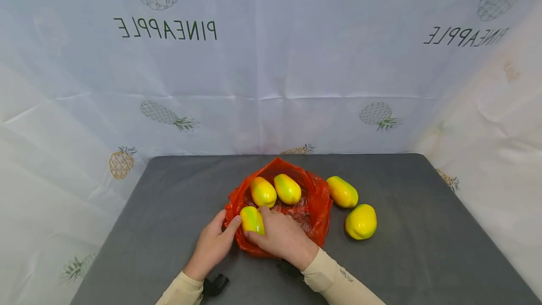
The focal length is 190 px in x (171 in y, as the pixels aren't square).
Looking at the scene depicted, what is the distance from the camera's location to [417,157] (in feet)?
2.396

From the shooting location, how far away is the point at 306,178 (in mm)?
555

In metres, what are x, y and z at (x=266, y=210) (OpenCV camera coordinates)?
(-0.012, 0.154, 0.465)

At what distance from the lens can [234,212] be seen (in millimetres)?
481

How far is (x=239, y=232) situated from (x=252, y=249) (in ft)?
0.170

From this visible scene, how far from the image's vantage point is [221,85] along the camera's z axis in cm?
46.8

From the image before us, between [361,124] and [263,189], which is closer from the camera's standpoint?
[263,189]

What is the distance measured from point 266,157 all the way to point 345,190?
11.97 inches

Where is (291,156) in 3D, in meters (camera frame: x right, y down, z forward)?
(0.076, 0.017, 0.744)

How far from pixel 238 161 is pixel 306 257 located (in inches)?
17.07

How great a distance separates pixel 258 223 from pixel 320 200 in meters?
0.171

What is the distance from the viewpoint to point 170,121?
1.863ft

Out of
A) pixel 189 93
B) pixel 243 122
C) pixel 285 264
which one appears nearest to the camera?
pixel 285 264

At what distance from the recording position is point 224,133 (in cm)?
61.6

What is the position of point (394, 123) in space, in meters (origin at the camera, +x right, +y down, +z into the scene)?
(0.386, -0.101, 0.612)

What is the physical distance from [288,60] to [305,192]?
39.4cm

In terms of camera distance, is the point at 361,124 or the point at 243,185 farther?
the point at 361,124

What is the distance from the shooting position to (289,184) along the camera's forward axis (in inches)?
21.69

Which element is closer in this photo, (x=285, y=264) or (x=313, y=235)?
(x=285, y=264)

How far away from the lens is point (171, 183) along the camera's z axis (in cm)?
61.9

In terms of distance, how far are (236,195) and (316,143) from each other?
34.7cm

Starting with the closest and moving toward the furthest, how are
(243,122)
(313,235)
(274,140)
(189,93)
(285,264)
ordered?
(285,264) → (313,235) → (189,93) → (243,122) → (274,140)

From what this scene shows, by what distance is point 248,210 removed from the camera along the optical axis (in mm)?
500
